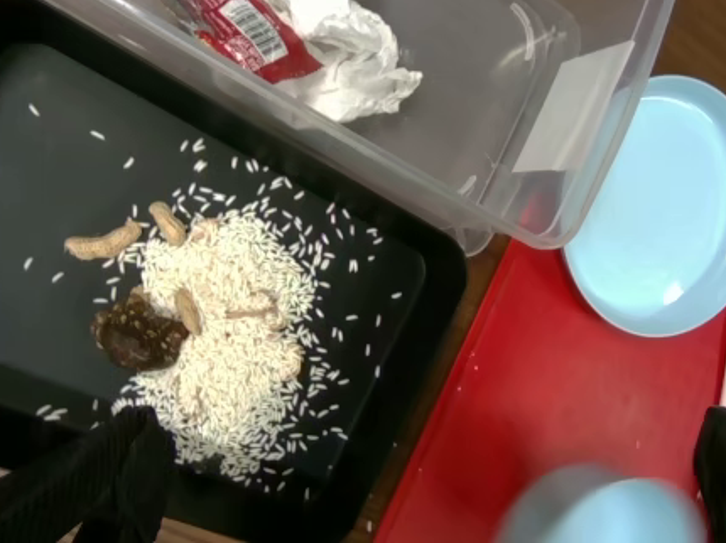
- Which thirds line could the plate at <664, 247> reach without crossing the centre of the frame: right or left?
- Right
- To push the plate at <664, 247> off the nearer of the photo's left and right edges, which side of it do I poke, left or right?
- Left
